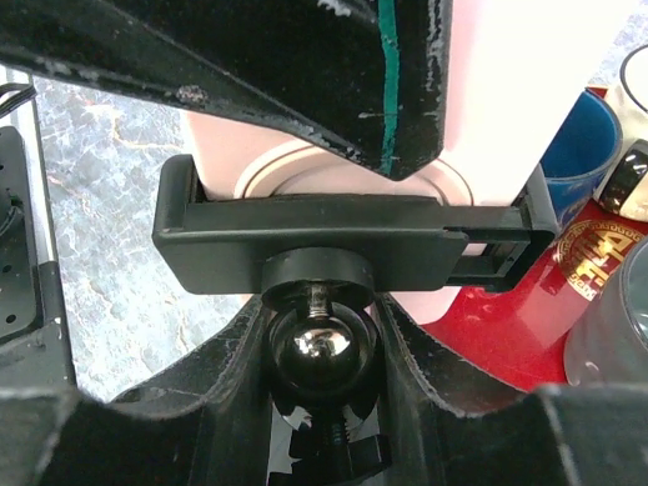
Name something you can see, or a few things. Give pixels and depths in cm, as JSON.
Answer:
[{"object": "phone stand", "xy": [310, 228], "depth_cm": 10.7}, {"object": "glossy metal ball", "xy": [317, 350], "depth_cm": 10.8}]

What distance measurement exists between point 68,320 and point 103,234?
67mm

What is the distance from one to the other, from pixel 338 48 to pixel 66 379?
0.953 feet

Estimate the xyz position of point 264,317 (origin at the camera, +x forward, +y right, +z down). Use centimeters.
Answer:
(12.0, -1.5, 1.8)

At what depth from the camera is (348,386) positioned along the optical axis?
0.106 metres

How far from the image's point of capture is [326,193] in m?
0.113

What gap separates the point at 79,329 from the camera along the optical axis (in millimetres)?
310

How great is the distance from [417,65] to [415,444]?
2.37 inches

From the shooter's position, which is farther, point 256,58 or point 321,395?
point 321,395

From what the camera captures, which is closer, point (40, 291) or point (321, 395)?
point (321, 395)

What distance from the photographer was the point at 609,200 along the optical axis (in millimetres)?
287

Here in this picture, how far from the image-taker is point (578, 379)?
0.256 metres

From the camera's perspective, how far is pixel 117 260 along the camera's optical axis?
1.109 ft

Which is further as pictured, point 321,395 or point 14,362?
point 14,362

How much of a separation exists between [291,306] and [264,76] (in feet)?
0.185

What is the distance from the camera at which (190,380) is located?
8.3 centimetres

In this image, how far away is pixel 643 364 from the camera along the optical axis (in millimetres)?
200

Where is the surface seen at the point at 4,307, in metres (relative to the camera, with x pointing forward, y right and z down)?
(0.310, -0.202, 0.041)
